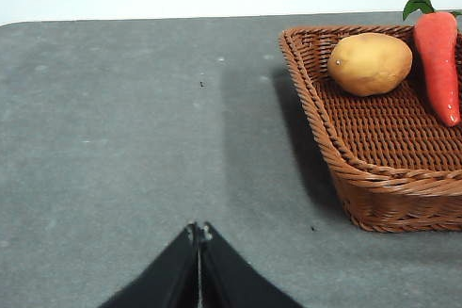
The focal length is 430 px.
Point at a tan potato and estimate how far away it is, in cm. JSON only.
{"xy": [371, 62], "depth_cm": 40.4}
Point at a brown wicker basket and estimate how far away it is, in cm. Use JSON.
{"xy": [408, 172], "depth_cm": 24.5}
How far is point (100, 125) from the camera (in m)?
0.427
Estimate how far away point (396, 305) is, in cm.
24.9
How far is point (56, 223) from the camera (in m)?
0.309
